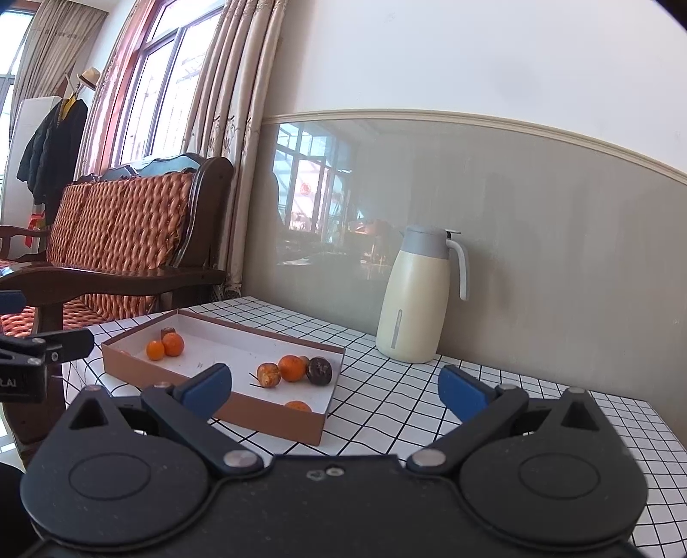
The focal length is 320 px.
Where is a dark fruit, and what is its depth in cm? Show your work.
Pixel: (318, 371)
Edge pixels: (319, 356), (319, 385)
Size in the image = 385 − 356 = 29 px
Actual size ≈ 4.4 cm
Distance = focal length × actual size / size in the image = 320 × 4.4 / 29 = 48.6 cm
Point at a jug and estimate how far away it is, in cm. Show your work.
Pixel: (416, 297)
Edge pixels: (407, 362), (445, 229)
Size in the image = √((445 − 407)² + (362 − 229)²) = 138 px
Actual size ≈ 26.8 cm
Distance = focal length × actual size / size in the image = 320 × 26.8 / 138 = 62.1 cm
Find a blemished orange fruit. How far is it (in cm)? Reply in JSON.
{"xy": [172, 341], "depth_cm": 46.2}
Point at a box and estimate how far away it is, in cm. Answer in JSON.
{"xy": [211, 340], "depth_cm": 55.6}
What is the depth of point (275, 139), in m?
0.882
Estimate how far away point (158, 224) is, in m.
0.848
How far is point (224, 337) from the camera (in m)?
0.552
